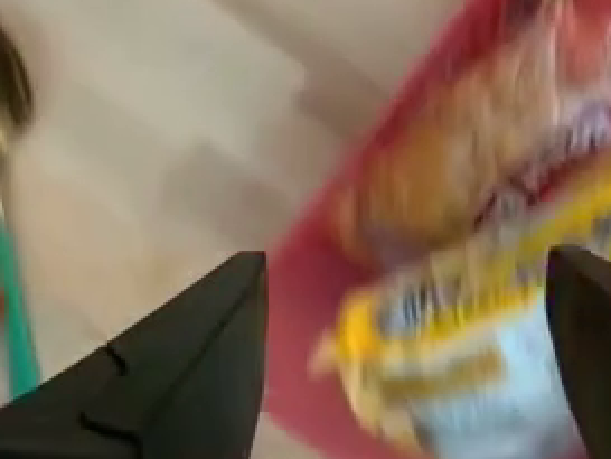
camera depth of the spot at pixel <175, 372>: 2.8 in
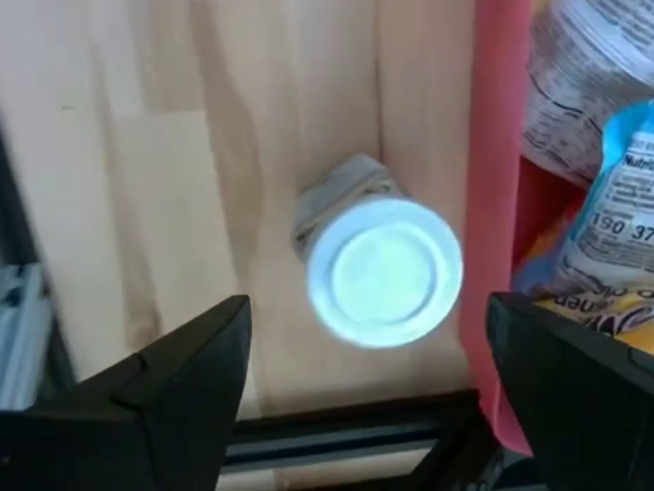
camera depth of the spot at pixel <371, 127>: 8.5 in
